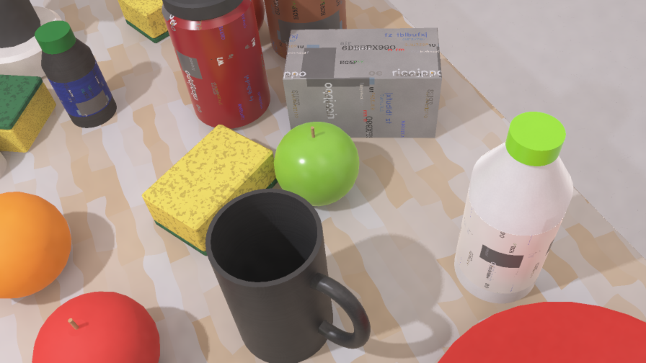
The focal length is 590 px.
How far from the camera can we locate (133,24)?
651mm

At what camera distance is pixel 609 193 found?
1.54 m

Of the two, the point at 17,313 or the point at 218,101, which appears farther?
the point at 218,101

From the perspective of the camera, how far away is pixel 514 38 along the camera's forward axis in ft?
6.44

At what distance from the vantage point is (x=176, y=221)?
446 millimetres

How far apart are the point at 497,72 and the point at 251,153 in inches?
61.07

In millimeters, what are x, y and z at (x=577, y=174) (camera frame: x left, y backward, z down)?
(-688, -1587, -19)

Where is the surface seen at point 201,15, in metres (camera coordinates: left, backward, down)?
(0.093, -0.450, -0.127)

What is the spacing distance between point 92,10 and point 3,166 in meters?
0.24

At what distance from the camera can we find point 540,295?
0.42m

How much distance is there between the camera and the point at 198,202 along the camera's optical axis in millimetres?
447

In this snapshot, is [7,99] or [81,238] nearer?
[81,238]

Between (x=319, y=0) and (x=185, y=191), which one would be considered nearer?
(x=185, y=191)

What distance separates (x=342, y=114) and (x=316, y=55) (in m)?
0.06

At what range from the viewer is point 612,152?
1.63m

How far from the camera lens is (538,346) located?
38.7 cm

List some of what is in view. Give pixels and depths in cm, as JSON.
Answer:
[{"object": "sponge", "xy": [208, 184], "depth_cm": 45.8}, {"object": "bottle", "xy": [75, 75], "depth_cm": 51.8}, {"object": "mug", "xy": [271, 252], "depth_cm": 41.1}, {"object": "box", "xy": [365, 81], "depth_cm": 47.8}]

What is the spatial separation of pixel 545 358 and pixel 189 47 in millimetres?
349
